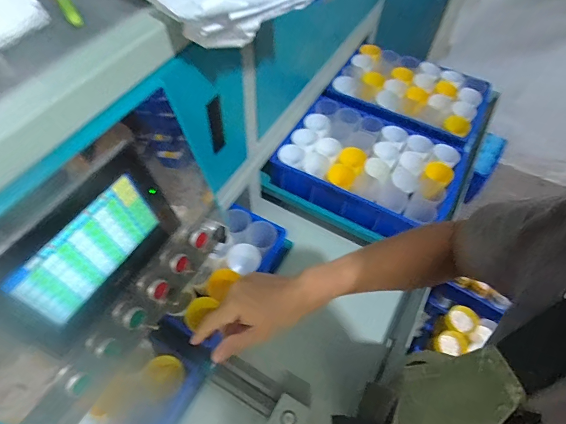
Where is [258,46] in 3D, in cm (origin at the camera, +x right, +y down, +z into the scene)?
(-3.8, -25.7, 56.4)

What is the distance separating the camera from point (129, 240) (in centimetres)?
42.0

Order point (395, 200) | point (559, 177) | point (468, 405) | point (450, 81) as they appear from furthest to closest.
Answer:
point (559, 177), point (450, 81), point (395, 200), point (468, 405)

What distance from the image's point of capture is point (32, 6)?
0.362 meters

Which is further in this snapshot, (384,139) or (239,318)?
(384,139)

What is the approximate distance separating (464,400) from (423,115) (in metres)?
0.796

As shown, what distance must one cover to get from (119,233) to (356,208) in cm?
53.9

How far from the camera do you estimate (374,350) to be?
0.779m

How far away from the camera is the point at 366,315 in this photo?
792 mm

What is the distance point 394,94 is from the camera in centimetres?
94.9

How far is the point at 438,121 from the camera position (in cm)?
90.3

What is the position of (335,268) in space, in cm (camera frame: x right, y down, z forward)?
(6.1, 6.6, 42.0)

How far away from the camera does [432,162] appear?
0.817 meters

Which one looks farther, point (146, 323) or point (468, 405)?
point (146, 323)

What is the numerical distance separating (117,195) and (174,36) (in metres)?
0.187

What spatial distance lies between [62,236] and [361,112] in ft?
2.448

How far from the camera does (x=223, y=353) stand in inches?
15.56

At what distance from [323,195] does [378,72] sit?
42.8 centimetres

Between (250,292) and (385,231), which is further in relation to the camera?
(385,231)

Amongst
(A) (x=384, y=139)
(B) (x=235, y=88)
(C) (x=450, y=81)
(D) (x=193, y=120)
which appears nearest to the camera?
(D) (x=193, y=120)

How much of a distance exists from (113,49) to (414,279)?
0.424 metres

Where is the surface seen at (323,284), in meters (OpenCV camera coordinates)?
(0.045, 0.082, 0.409)

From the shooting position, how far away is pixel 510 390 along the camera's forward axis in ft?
0.759
